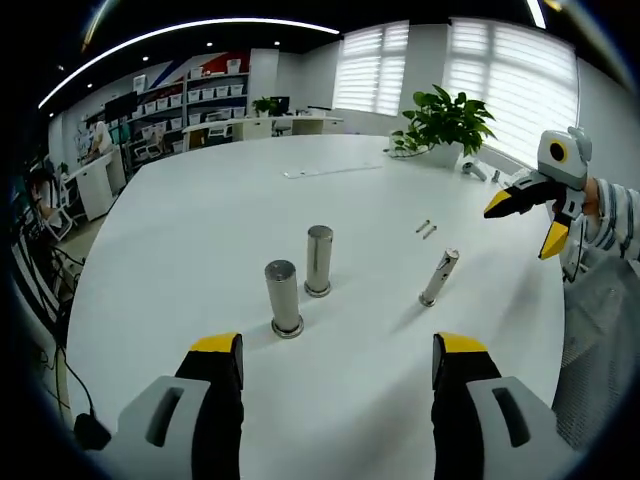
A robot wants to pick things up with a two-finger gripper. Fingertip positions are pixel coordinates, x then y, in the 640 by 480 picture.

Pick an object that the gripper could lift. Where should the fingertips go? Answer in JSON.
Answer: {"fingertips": [[253, 315], [313, 289]]}

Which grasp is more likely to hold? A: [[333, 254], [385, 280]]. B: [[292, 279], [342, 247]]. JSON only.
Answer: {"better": "B", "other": "finger_hits_object"}

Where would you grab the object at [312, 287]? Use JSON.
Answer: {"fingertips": [[294, 260], [342, 264]]}

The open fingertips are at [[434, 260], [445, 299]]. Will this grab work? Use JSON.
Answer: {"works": true}

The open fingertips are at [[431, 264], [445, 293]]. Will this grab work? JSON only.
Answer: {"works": true}

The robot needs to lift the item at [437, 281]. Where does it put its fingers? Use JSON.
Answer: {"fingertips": [[423, 268], [455, 287]]}

